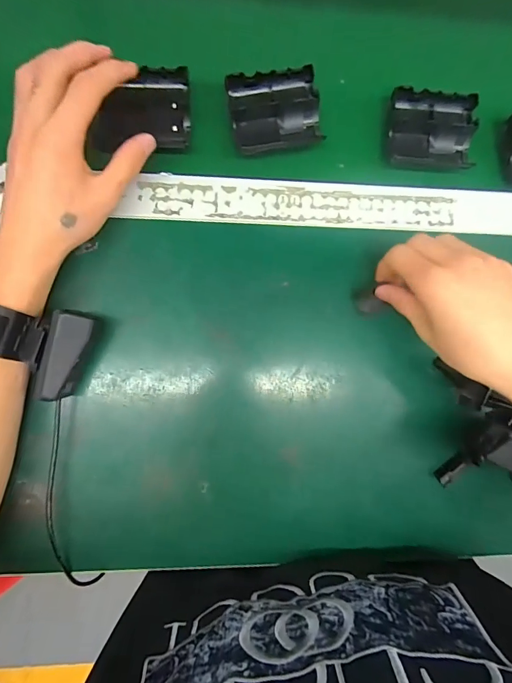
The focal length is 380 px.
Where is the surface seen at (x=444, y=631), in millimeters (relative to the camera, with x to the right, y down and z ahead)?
(111, 170, 224)

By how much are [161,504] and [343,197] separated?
319mm

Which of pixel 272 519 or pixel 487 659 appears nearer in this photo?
pixel 487 659

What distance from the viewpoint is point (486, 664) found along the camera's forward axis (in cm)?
20.4

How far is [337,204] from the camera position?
35.2 cm

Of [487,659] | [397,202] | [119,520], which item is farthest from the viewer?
[397,202]

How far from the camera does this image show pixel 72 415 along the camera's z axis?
33.1cm

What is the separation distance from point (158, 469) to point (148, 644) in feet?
0.396

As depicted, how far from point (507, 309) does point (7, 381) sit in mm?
354

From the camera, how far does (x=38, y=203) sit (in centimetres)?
26.6

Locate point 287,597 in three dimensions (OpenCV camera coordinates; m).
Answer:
(0.023, 0.184, 0.275)

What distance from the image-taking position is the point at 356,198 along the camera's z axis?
353mm

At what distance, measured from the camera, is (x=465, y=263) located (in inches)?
10.48

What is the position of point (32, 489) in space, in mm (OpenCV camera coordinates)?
(-184, 121, 313)

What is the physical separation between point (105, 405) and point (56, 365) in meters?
0.058

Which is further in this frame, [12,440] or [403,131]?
[403,131]

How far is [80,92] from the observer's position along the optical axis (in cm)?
26.3

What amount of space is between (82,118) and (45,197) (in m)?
0.061

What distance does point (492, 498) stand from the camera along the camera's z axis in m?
0.350

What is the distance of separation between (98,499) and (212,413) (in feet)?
0.390

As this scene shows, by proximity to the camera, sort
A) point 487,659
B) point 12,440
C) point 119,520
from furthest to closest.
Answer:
point 119,520, point 12,440, point 487,659

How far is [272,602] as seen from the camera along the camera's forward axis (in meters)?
0.270
